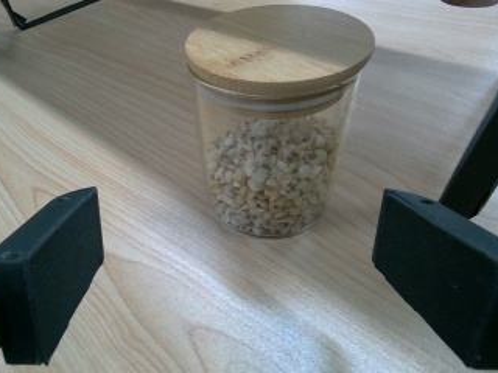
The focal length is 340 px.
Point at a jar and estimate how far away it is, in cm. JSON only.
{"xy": [277, 56], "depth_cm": 11.2}
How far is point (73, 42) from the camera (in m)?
0.351
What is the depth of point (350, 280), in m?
0.144
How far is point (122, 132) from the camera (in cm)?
23.2
